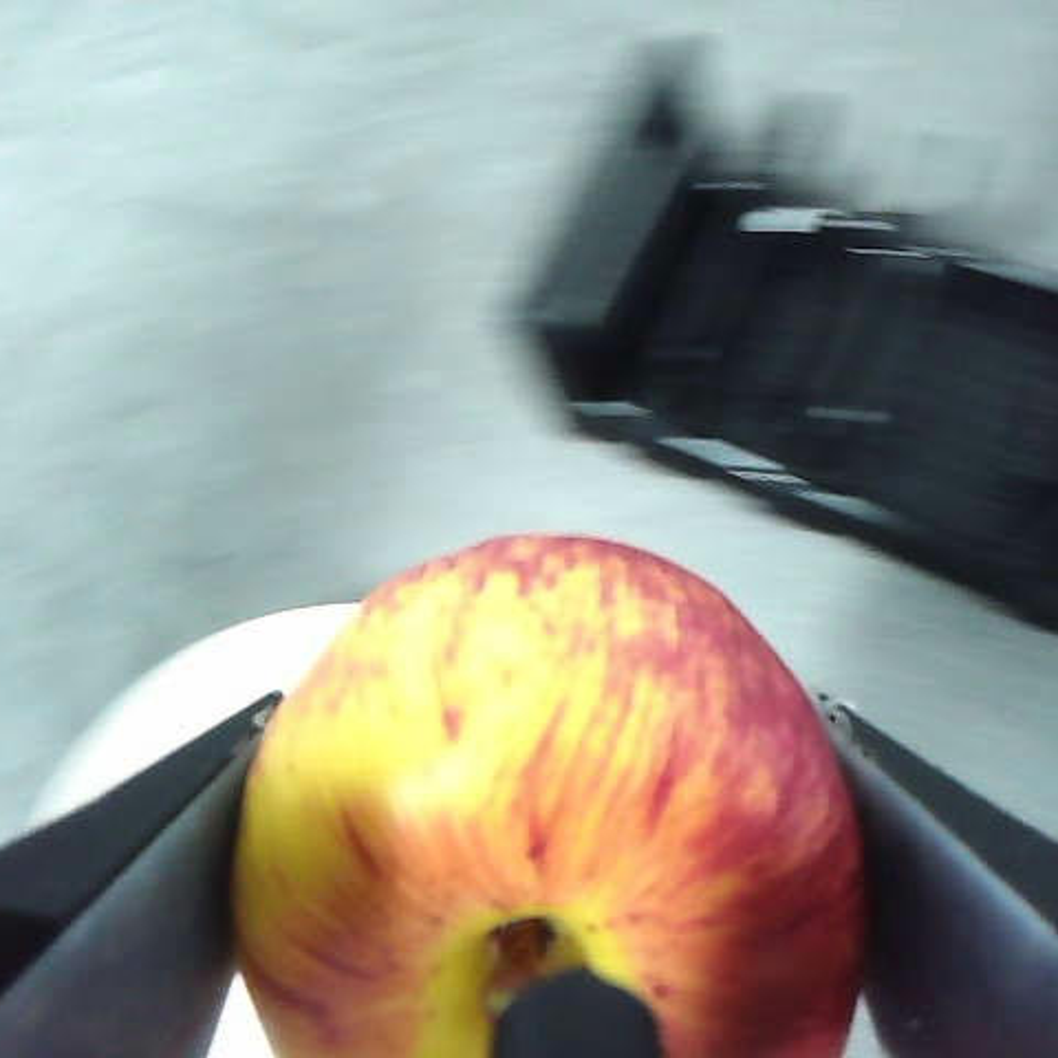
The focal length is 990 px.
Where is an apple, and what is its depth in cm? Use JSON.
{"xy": [549, 765], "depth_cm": 9.1}
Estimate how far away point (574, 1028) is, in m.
0.077
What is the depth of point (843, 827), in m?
0.103
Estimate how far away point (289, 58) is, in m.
0.453
